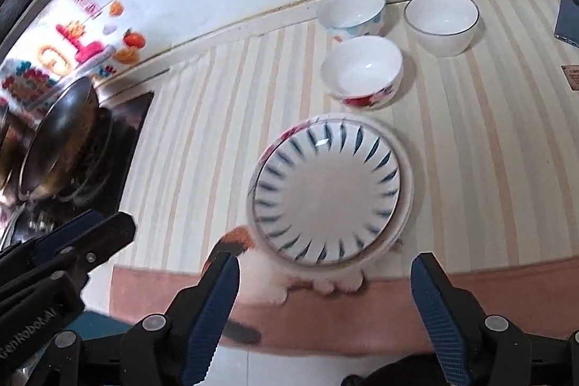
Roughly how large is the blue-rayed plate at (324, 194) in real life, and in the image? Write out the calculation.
True span ~ 18.3 cm
Edges: (283, 258), (368, 126)
Span in the image = sqrt((368 - 283)**2 + (258 - 126)**2) = 157 px
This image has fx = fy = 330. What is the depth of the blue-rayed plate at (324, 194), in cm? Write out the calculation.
Depth = focal length * true span / span in the image = 330 * 18.3 / 157 = 38.5 cm
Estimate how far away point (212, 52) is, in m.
0.652
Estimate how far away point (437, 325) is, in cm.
8.3
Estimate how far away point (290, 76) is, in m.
0.534
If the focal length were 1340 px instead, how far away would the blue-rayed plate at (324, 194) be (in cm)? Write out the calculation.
Depth = focal length * true span / span in the image = 1340 * 18.3 / 157 = 156.2 cm
